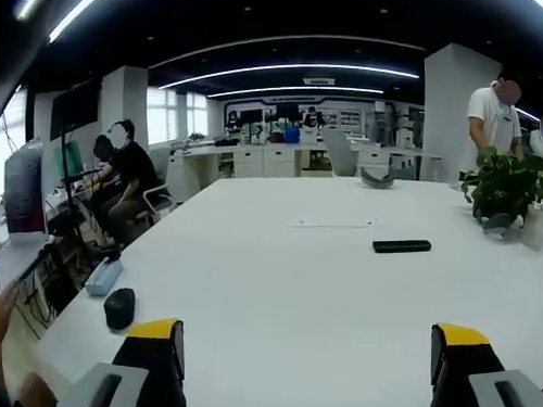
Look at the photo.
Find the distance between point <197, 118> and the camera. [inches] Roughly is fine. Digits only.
205
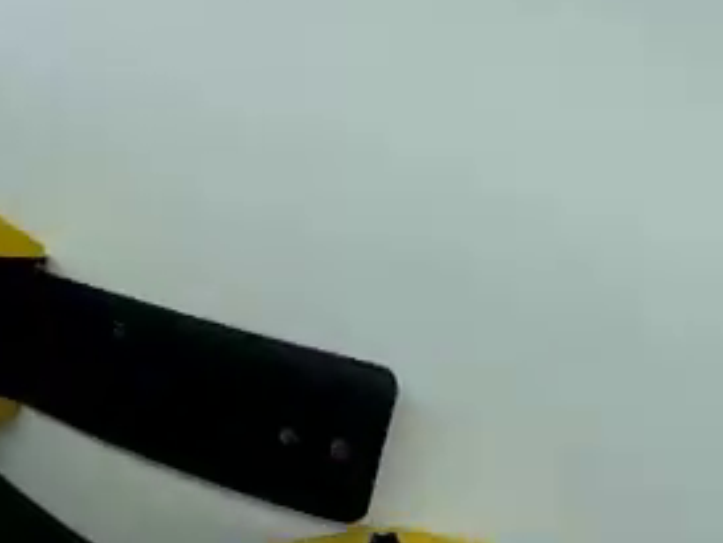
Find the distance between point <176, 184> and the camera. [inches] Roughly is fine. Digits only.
6
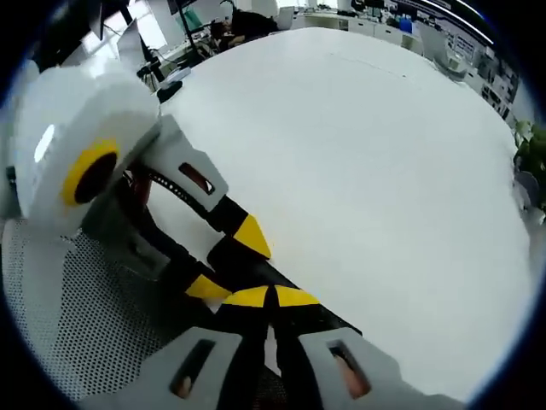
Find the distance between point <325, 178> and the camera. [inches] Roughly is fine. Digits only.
7
